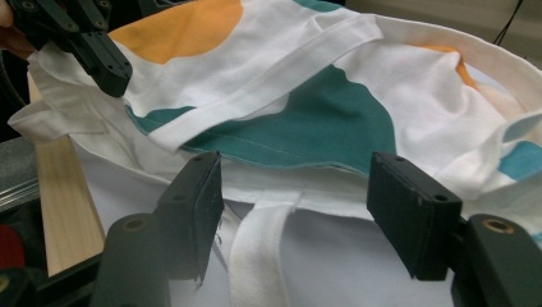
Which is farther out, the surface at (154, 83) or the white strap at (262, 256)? the surface at (154, 83)
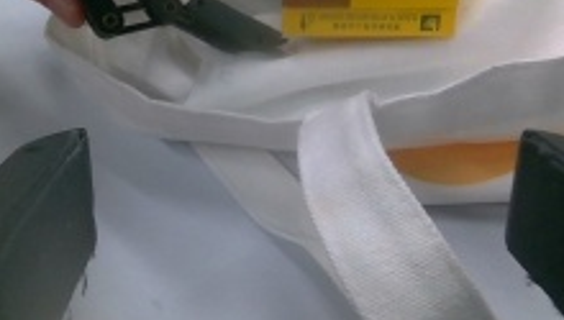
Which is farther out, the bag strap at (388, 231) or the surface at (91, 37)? the surface at (91, 37)
